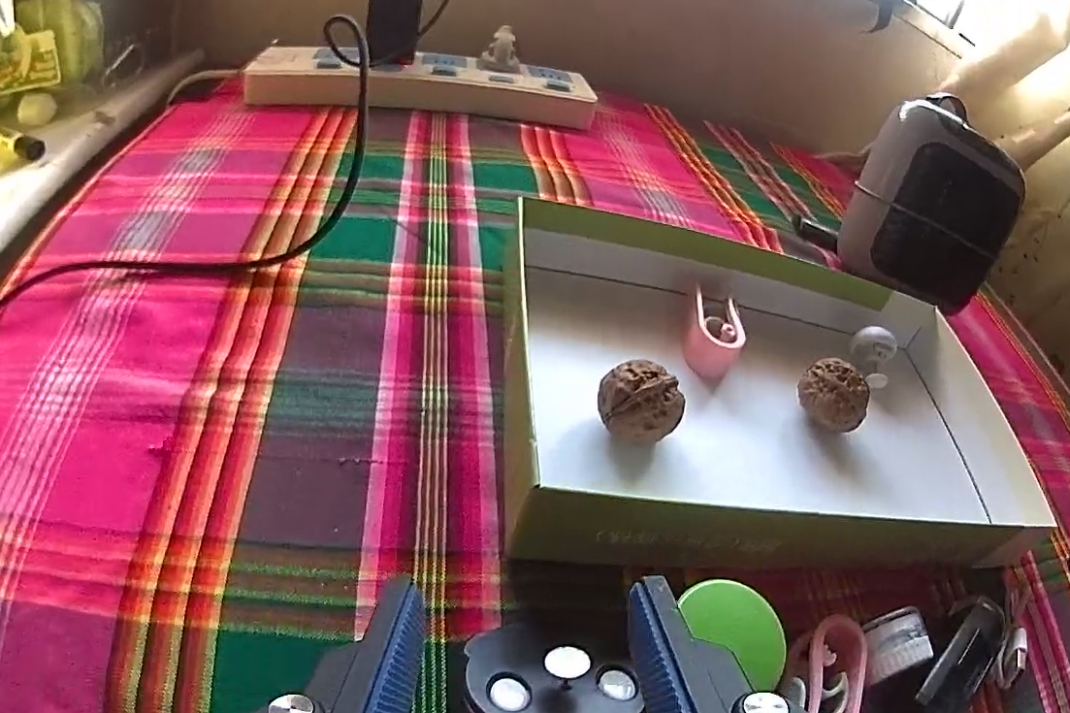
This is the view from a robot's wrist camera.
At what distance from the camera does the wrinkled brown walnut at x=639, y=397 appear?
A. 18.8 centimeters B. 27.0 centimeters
A
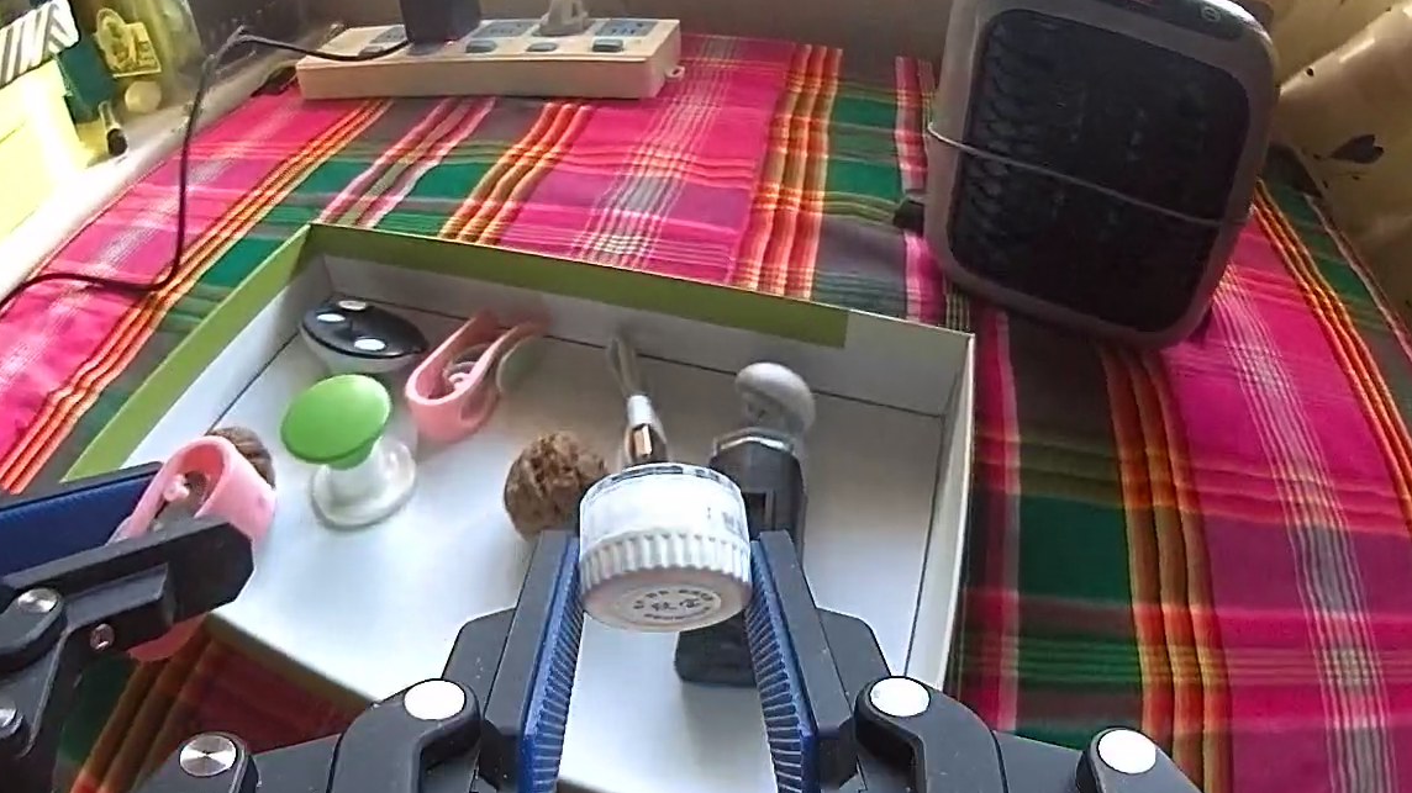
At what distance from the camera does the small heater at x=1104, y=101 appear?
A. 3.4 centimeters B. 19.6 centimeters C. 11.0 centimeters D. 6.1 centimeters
B
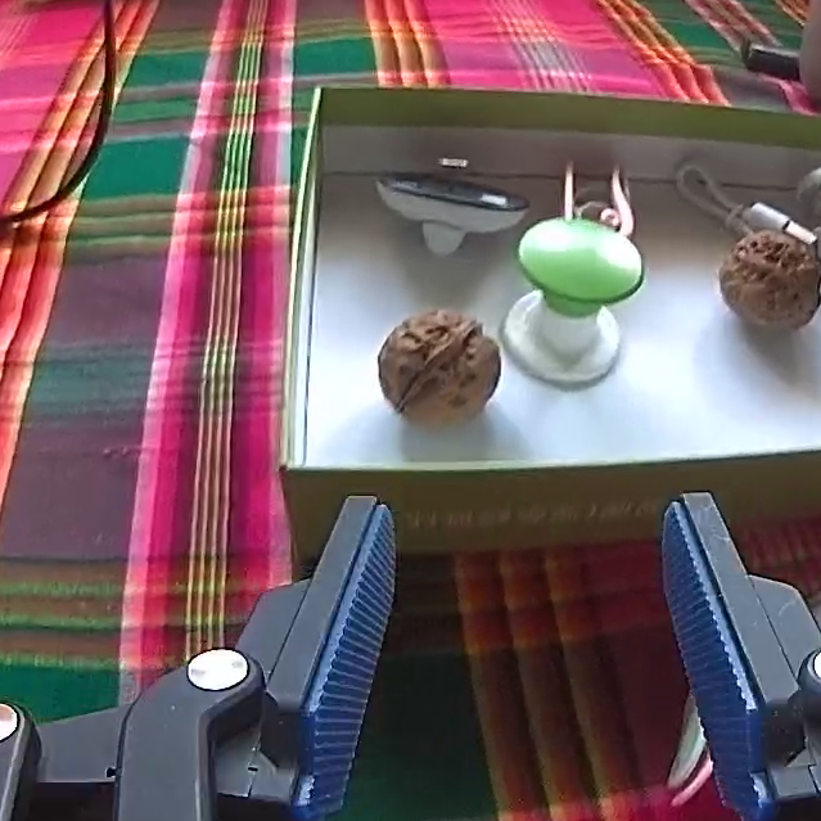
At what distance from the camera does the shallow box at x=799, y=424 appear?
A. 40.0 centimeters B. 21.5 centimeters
B
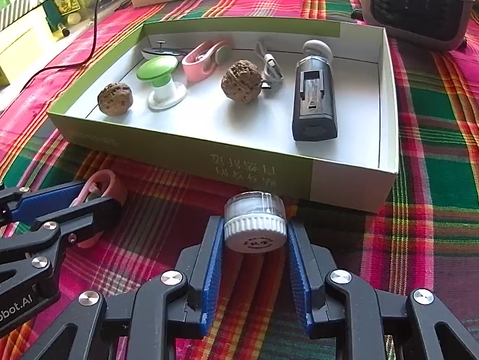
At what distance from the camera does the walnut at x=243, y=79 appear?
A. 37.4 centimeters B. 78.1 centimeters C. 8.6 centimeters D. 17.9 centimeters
D
